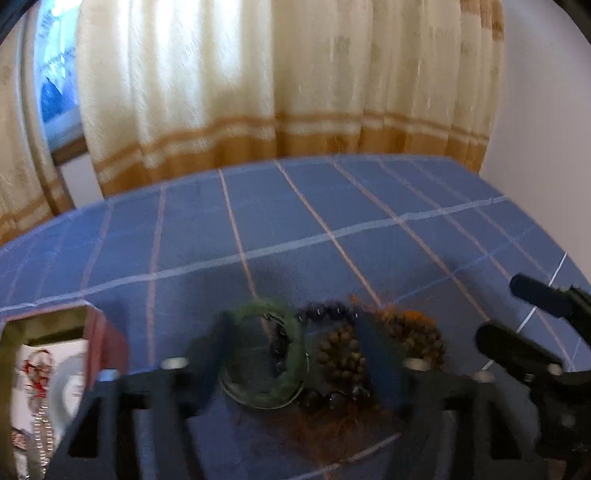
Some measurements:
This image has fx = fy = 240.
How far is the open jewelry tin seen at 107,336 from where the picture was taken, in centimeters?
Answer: 12 centimeters.
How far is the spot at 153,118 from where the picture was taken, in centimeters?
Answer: 48 centimeters.
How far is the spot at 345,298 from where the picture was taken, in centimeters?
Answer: 18 centimeters.
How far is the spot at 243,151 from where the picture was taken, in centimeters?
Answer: 70 centimeters.
